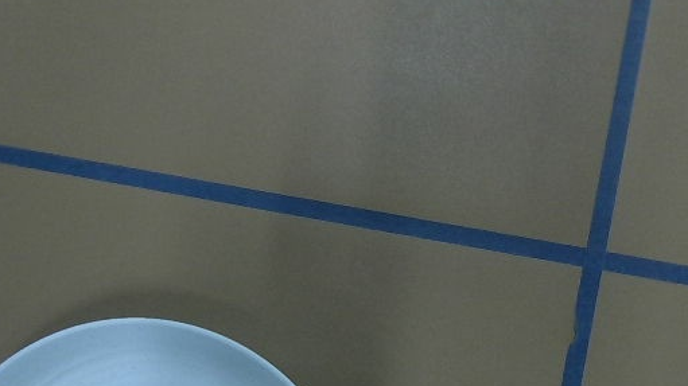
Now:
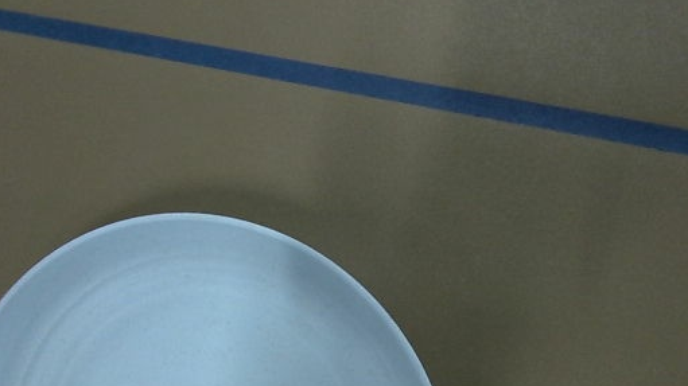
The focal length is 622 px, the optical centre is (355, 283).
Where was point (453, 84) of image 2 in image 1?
[351, 203]
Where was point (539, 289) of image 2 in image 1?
[426, 366]
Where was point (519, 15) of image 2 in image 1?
[400, 150]
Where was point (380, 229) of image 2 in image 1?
[297, 321]
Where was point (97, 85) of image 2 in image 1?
[48, 204]
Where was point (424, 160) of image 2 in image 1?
[331, 264]
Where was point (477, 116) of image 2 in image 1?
[371, 229]
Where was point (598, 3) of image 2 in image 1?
[460, 141]
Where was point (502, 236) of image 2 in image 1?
[395, 324]
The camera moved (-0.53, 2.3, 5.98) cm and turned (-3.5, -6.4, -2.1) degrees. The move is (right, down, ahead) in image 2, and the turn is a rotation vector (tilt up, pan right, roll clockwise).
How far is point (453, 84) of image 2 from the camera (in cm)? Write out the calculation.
Match in image 1: (351, 203)
Lens distortion: small
With the camera's turn undone = (351, 203) rotated by (3.5, 6.4, 2.1) degrees = (425, 165)
Parallax in y = 165 - 84 = 81 px
Pixels from centre = 165 - 283 = -118 px
Depth = (focal length * move down - pixels from centre * move ahead) / parallax = (622 * 2.3 - (-118) * 5.98) / 81 = (1430.6 - (-705.64)) / 81 = 2136.24 / 81 = 26.4 cm
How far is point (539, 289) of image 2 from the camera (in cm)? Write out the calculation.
Match in image 1: (426, 366)
Lens distortion: small
With the camera's turn undone = (426, 366) rotated by (3.5, 6.4, 2.1) degrees = (494, 333)
Parallax in x = 494 - 539 = -45 px
Pixels from centre = 494 - 355 = 139 px
Depth = (focal length * move right - pixels from centre * move ahead) / parallax = (622 * (-0.53) - 139 * 5.98) / (-45) = (-329.66 - 831.22) / (-45) = -1160.88 / (-45) = 25.8 cm
